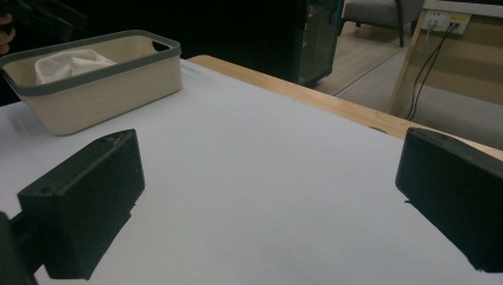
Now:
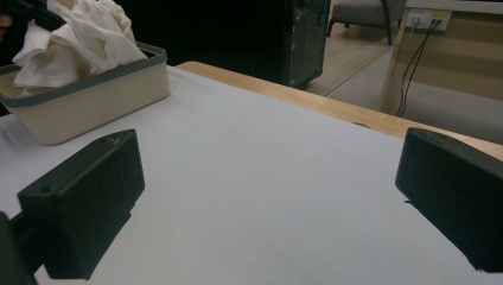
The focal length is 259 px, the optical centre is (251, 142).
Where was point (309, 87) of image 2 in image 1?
[317, 85]
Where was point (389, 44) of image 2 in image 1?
[401, 45]
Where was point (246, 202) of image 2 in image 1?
[260, 205]
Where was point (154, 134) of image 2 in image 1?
[166, 129]
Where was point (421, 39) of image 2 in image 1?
[437, 42]
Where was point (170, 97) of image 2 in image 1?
[182, 92]
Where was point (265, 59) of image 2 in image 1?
[275, 56]
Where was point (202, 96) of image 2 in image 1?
[214, 92]
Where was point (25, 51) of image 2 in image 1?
moved
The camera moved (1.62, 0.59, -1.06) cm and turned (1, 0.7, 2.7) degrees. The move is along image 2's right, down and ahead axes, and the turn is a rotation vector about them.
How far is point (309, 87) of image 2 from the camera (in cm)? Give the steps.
In image 1: (317, 85)
Lens distortion: small
Without the rotation = (317, 85) rotated by (-1, -0.7, -2.7) degrees = (311, 87)
Disparity in x = 311 - 309 = 2 px, too small to triangulate
Depth ≈ 219.8 cm
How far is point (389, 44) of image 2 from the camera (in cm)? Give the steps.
In image 1: (401, 45)
Lens distortion: small
Without the rotation = (401, 45) rotated by (-1, -0.7, -2.7) degrees = (391, 44)
Disparity in x = 391 - 389 = 2 px, too small to triangulate
Depth ≈ 308.8 cm
